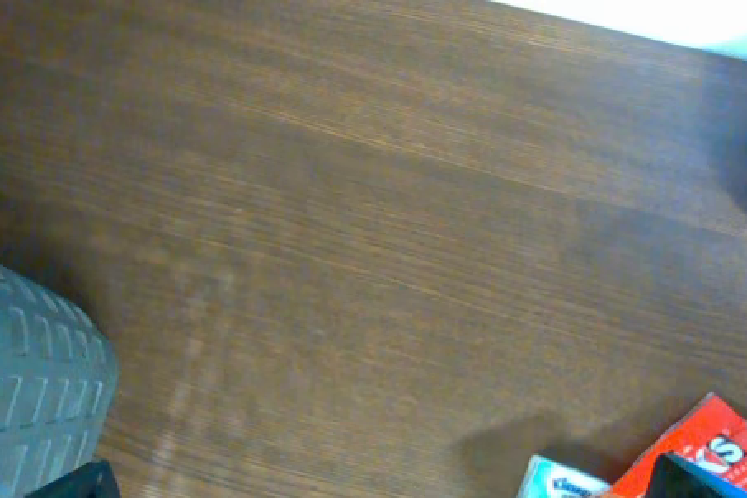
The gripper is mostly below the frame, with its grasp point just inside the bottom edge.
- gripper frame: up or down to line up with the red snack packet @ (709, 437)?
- Down.
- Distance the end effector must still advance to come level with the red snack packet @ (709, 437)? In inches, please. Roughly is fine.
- Approximately 8 inches.
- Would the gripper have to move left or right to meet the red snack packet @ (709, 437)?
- Right.
